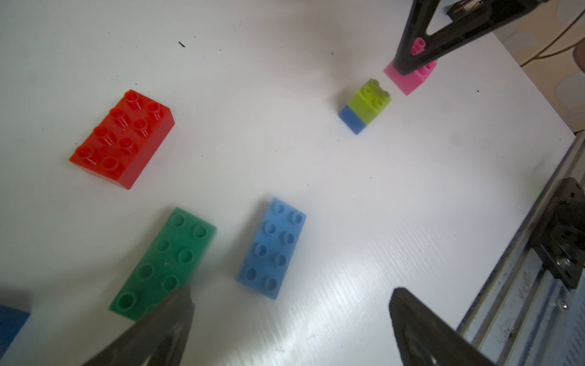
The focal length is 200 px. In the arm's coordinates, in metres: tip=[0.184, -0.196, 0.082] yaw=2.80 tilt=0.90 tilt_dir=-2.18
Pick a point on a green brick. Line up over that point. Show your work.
Green brick: pixel (164, 259)
Spot straight below the gripper: (268, 289)
Error right in the image: about -0.068 m
Error up in the image: about 0.017 m
Image right, in the arm's axes = (cos(yaw), sin(yaw)) = (cos(2.80), sin(2.80)) = (-0.942, 0.335)
Image up, in the arm's axes = (-sin(yaw), cos(yaw)) = (-0.335, -0.942)
Move = error right * image right + error up * image up = -0.068 * (-0.942, 0.335) + 0.017 * (-0.335, -0.942) = (0.058, -0.039) m
New position = tip + move = (0.184, -0.196) + (0.058, -0.039) = (0.242, -0.235) m
Length of the move = sqrt(0.058^2 + (-0.039)^2) = 0.070 m
Lined up already (within 0.02 m)? 0.070 >= 0.02, so no
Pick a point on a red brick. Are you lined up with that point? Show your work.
Red brick: pixel (123, 136)
Spot straight below the gripper: (268, 289)
Error right in the image: about -0.106 m
Error up in the image: about 0.091 m
Image right, in the arm's axes = (cos(yaw), sin(yaw)) = (cos(2.80), sin(2.80)) = (-0.942, 0.335)
Image up, in the arm's axes = (-sin(yaw), cos(yaw)) = (-0.335, -0.942)
Move = error right * image right + error up * image up = -0.106 * (-0.942, 0.335) + 0.091 * (-0.335, -0.942) = (0.069, -0.121) m
New position = tip + move = (0.184, -0.196) + (0.069, -0.121) = (0.253, -0.317) m
Length of the move = sqrt(0.069^2 + (-0.121)^2) = 0.139 m
Lined up (within 0.02 m)? 0.139 >= 0.02, so no
